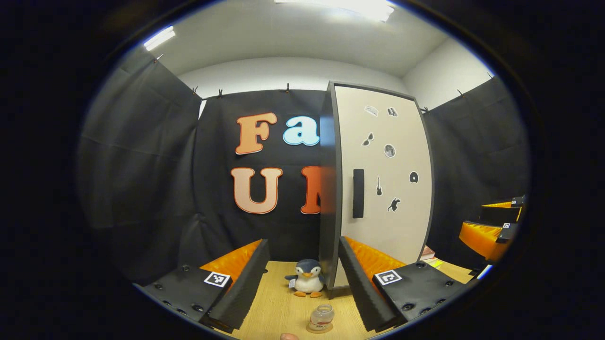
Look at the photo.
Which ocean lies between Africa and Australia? The Indian Ocean lies between Africa and Australia.
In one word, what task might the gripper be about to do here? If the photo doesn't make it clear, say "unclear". Unclear
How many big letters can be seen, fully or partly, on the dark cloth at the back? Four letters
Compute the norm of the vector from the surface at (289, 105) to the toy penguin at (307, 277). about 1126 millimetres
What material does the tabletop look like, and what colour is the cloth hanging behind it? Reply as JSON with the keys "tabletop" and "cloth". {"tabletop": "wood", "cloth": "black"}
